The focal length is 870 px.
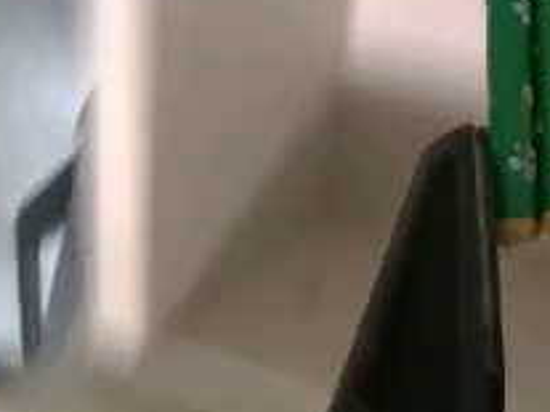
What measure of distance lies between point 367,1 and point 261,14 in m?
0.06

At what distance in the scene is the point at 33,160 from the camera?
1.05 meters

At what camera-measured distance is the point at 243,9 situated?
0.30 m

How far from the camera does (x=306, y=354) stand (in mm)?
290

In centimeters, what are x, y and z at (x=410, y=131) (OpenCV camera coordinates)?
(5.7, -3.1, 36.2)

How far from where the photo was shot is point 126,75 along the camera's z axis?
262 mm

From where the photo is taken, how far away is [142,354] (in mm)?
292

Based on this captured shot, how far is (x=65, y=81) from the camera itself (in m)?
0.96

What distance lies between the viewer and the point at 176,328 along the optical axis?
0.30 m

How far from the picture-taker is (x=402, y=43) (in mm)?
352

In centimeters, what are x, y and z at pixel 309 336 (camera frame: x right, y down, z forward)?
(1.3, 4.4, 29.9)

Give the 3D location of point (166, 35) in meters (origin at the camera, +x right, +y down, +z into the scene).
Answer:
(-0.030, -0.050, 0.267)

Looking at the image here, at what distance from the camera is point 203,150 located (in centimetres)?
29.8

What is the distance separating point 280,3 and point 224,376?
129 mm
